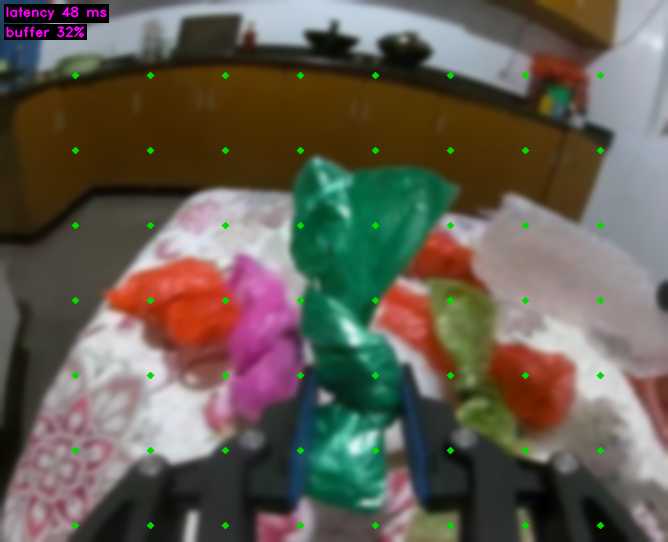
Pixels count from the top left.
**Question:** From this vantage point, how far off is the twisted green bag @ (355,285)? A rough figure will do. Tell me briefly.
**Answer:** It's 5 in away.

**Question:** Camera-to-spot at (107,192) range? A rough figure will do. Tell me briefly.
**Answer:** I'd say 67 in.

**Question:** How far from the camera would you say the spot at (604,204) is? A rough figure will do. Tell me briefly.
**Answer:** It's 62 in away.

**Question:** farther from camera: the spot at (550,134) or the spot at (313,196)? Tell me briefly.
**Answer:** The spot at (550,134) is further away.

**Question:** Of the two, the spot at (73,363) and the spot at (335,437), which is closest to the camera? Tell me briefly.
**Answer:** The spot at (335,437), it seems.

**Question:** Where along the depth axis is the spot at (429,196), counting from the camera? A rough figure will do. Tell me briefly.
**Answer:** That's 5 in.

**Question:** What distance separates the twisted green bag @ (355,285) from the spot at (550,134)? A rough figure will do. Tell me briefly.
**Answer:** approx 79 in

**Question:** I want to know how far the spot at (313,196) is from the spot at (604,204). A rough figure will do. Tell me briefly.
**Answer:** About 88 in apart.

